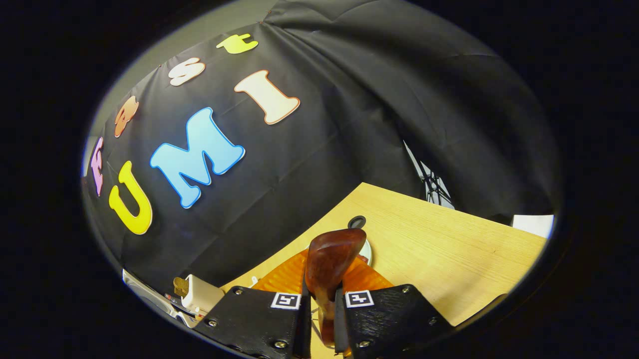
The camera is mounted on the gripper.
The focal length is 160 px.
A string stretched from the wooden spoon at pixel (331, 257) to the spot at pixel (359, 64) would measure 723 millimetres.
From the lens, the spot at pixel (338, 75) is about 556 millimetres away.
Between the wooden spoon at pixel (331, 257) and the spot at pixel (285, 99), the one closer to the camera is the wooden spoon at pixel (331, 257).
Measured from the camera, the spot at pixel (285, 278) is 87 millimetres away.
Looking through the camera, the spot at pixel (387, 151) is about 651 millimetres away.
